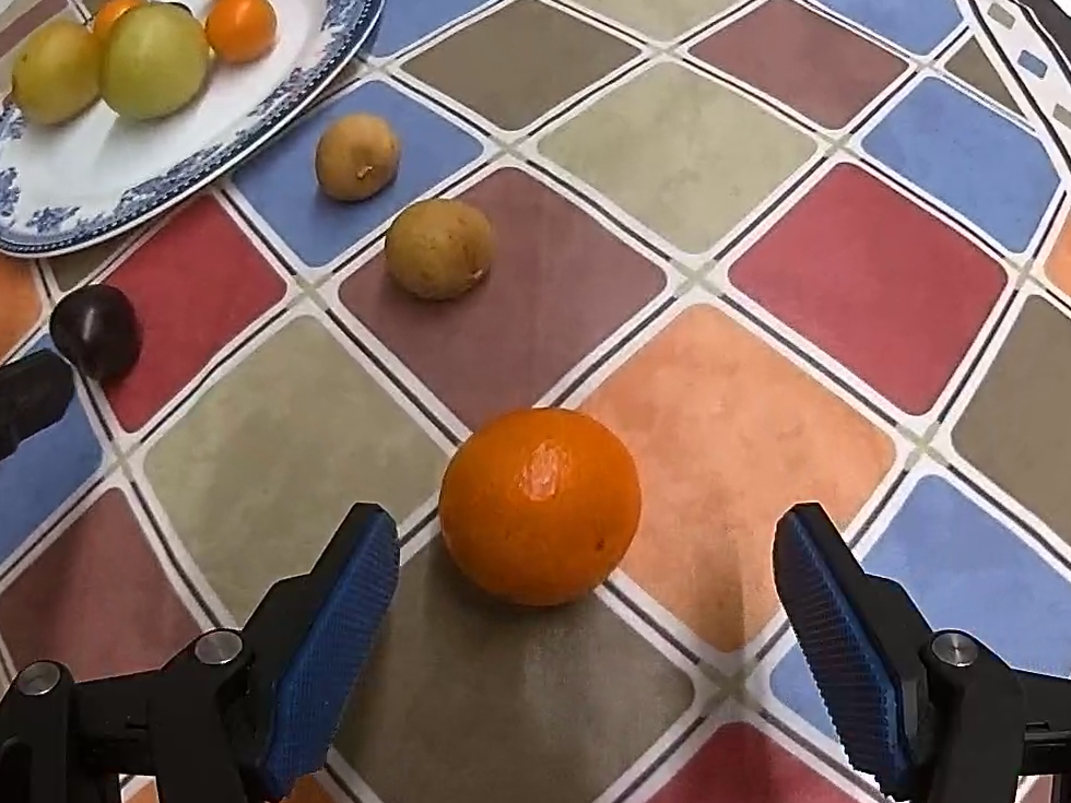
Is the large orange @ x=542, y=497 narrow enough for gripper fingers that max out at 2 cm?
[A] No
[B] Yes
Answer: [A] No
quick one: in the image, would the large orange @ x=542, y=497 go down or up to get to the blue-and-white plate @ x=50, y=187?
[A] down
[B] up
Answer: [B] up
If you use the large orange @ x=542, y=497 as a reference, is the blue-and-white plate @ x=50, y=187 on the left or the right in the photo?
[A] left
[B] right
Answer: [A] left
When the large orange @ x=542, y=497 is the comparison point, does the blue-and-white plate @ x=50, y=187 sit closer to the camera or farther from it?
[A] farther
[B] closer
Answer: [A] farther
